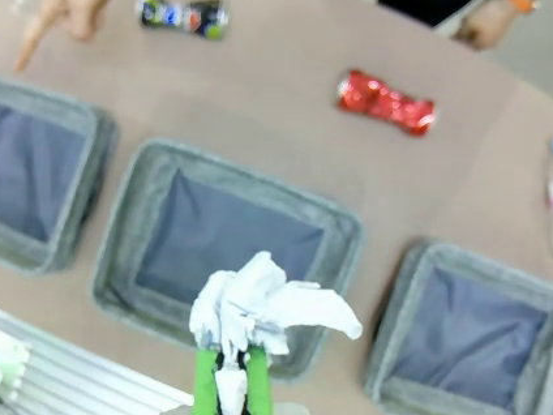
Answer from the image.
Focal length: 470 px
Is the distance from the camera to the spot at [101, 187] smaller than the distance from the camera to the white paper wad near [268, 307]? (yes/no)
No.
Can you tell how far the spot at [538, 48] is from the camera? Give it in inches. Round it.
60 in.
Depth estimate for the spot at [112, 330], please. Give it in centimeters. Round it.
61 cm.
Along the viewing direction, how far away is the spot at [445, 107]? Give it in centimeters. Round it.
63 cm.
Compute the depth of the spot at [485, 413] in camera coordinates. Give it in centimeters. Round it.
61 cm.
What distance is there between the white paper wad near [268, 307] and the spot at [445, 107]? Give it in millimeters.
568 mm.
